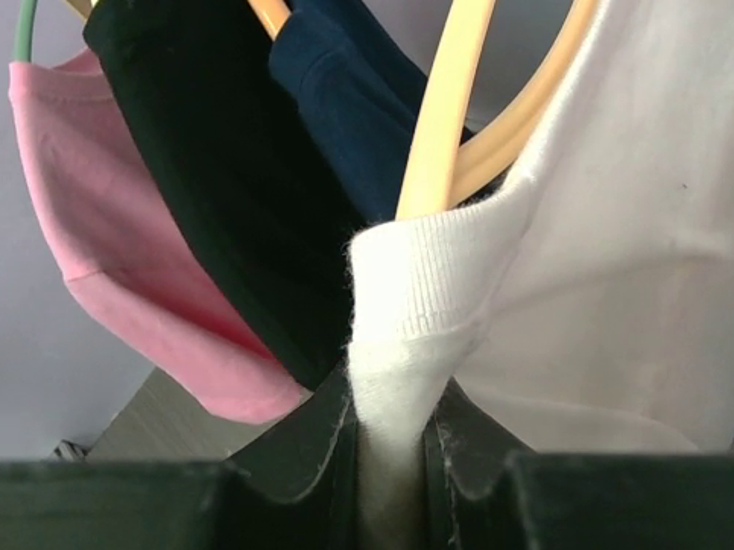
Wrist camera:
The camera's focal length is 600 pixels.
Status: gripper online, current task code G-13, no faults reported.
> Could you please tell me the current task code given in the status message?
The task code is G-13.
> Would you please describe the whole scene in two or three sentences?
Several garments in white, dark blue, black and pink are hanging close together, with parts of their hangers visible. A white garment with a ribbed edge is in the foreground, between the dark gripper fingers at the bottom of the view. A plain greyish surface can be seen behind the clothes.
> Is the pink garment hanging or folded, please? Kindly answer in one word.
Hanging
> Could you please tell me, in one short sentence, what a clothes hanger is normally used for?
It is normally used for hanging up clothes so they stay neat.
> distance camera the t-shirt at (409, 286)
About 9.6 centimetres
